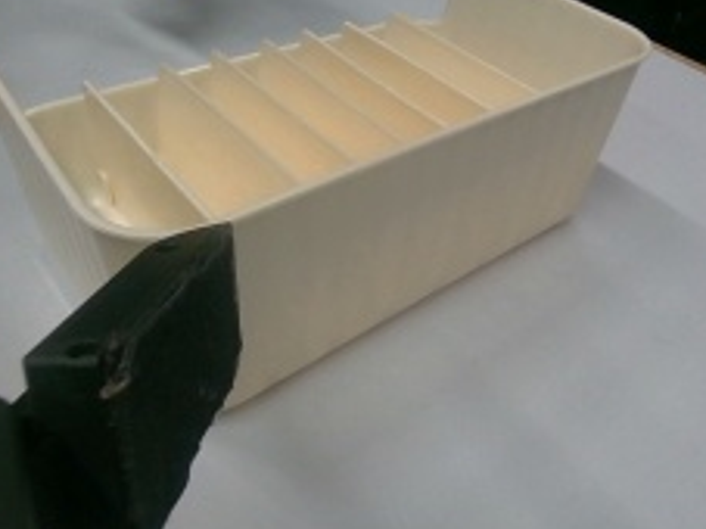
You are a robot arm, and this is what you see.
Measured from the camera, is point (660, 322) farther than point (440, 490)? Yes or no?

yes

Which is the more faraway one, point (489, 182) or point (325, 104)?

As for point (489, 182) and point (325, 104), the farther away is point (325, 104).

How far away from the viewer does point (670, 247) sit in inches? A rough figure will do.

Seen from the camera, point (670, 247) lies at a depth of 12 in.

